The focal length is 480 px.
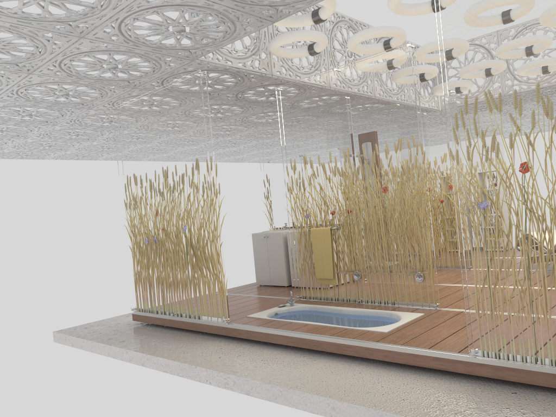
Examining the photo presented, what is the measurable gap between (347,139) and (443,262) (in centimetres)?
303

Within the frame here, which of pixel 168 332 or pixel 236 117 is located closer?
pixel 168 332

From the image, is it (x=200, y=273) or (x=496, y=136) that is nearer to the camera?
(x=496, y=136)

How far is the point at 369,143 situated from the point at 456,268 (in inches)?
119

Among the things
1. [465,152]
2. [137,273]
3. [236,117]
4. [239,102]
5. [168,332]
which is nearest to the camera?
[465,152]

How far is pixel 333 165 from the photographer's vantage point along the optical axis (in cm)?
538

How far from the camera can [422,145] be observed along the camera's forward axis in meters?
4.72

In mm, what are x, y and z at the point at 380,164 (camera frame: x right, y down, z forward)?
(1063, -452, 4977)

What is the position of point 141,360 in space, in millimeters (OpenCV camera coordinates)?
(-1334, 1494, 4722)

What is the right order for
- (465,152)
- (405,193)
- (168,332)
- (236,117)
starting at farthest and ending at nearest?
(236,117) > (168,332) > (405,193) > (465,152)

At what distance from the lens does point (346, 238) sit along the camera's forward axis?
5.32 metres

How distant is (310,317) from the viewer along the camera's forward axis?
5013mm

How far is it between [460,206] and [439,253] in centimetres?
428

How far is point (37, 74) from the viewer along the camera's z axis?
5.13 meters

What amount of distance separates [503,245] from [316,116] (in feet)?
9.73

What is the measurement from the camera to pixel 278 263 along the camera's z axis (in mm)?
6993

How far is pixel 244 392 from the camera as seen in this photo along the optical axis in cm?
372

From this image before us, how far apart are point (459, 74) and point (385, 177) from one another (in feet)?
6.24

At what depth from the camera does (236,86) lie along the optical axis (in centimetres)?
638

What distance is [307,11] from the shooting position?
22.1 ft

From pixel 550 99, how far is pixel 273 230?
5112 millimetres

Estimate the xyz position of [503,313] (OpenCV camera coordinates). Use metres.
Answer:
(1.42, 0.66, 3.03)

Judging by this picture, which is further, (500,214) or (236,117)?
(236,117)
